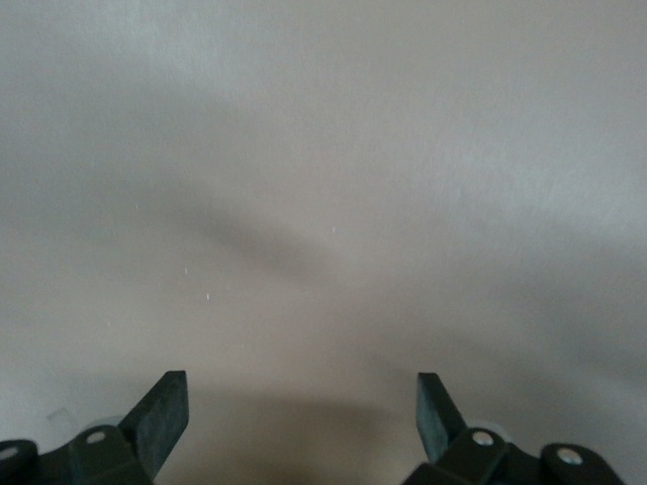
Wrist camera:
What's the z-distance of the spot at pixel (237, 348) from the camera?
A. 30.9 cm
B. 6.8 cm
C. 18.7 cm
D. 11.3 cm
A.
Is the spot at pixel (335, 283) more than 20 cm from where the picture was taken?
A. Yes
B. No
A.
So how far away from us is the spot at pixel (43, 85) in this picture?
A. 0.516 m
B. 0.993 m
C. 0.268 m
C.
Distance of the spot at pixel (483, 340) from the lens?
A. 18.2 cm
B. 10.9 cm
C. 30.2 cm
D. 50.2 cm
C.
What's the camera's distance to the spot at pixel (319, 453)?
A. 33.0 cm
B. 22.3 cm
A.
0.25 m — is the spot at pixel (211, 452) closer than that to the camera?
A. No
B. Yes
A.
